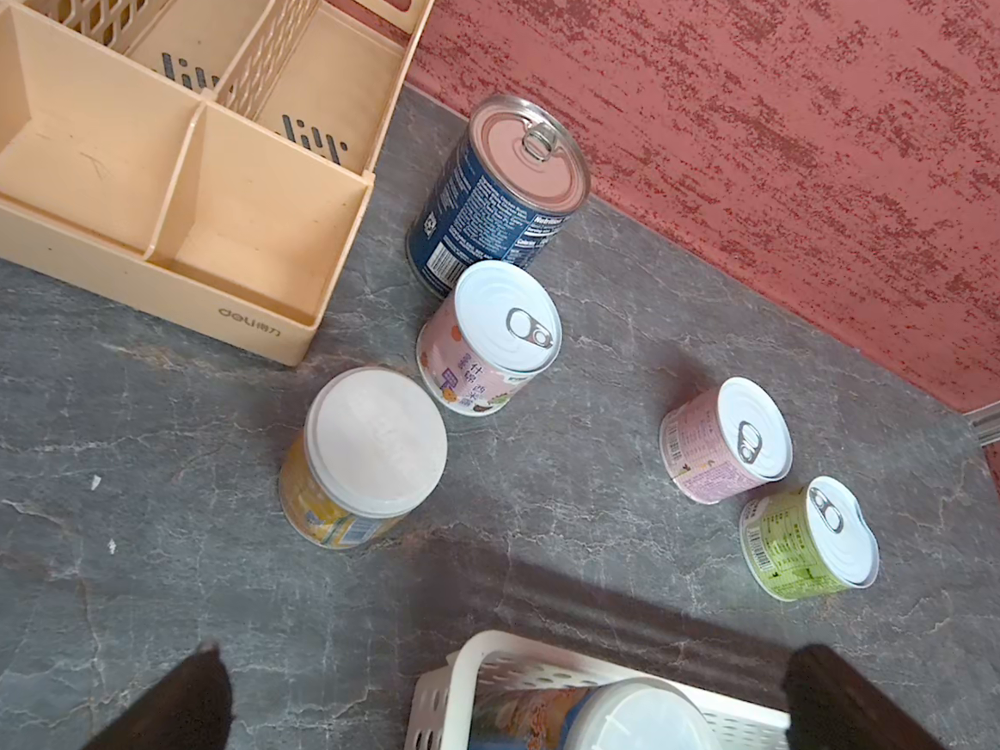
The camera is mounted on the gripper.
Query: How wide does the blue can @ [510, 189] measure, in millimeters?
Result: Something like 75 mm.
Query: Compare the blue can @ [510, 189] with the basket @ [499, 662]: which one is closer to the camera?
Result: The basket, by the look of it.
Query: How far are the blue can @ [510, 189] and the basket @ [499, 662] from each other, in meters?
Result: The distance is about 0.228 m.
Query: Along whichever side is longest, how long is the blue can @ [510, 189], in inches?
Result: My estimate is 5.2 in.
